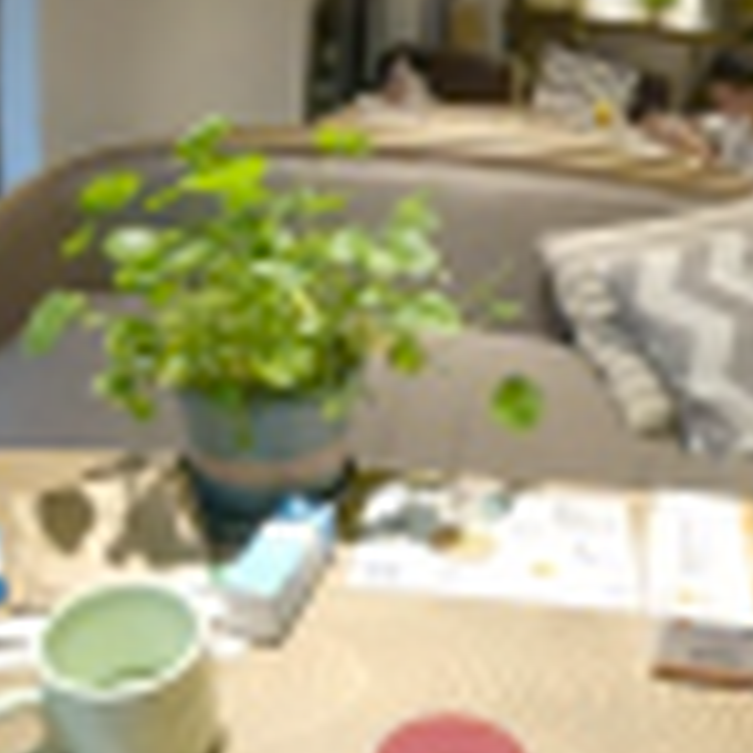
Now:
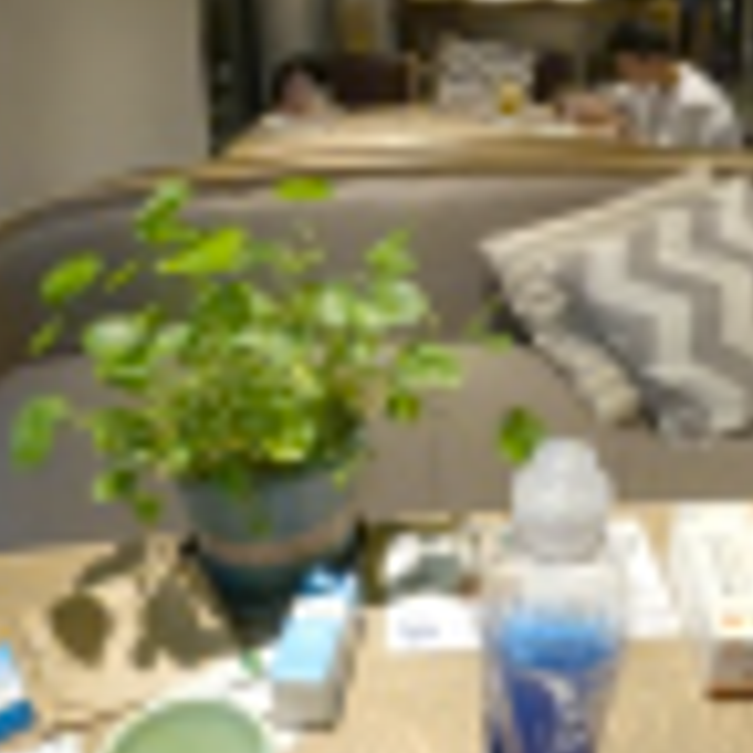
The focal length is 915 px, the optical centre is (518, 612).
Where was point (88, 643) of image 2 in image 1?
[70, 534]
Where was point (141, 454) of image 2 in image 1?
[143, 360]
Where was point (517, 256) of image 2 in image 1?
[574, 256]
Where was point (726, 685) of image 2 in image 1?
[673, 663]
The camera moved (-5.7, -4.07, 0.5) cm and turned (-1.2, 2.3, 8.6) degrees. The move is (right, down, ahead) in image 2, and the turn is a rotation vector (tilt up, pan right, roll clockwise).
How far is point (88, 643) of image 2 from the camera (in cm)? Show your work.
In image 1: (70, 534)
Lens distortion: too large to triangulate
Estimated depth ≈ 59.6 cm
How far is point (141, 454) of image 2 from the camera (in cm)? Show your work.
In image 1: (143, 360)
Lens distortion: too large to triangulate
Estimated depth ≈ 57.5 cm
